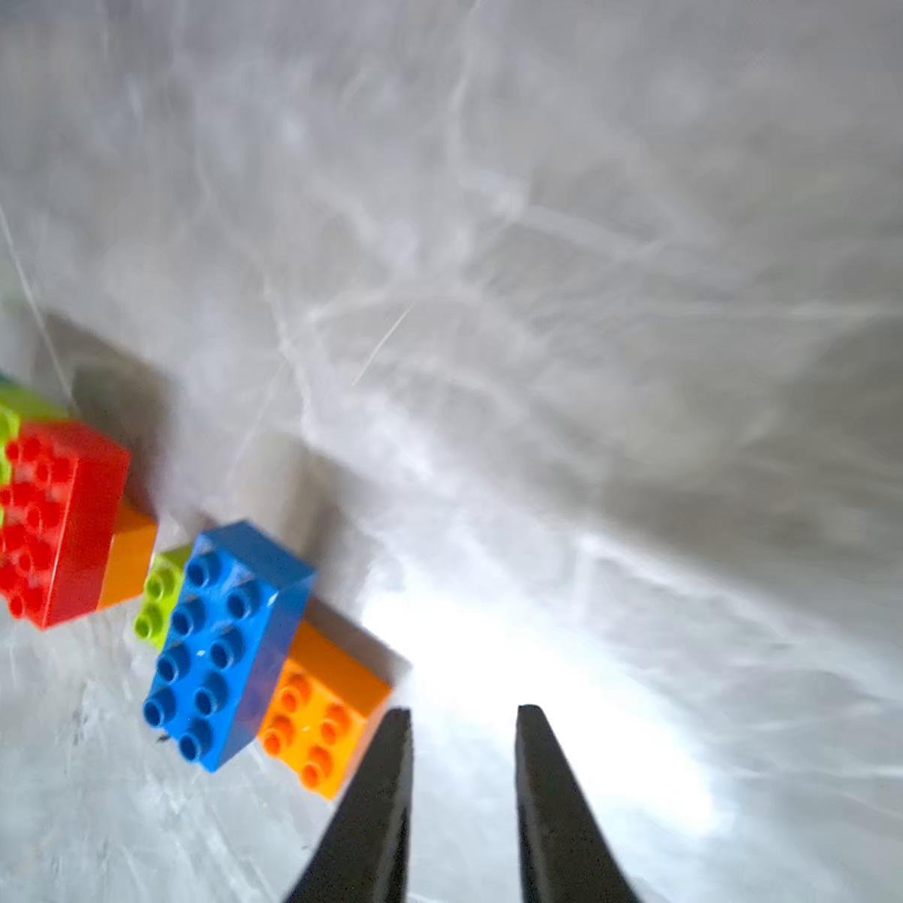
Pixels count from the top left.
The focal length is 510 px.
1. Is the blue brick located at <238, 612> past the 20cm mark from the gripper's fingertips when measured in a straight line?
No
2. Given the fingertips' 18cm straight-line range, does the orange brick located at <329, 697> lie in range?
Yes
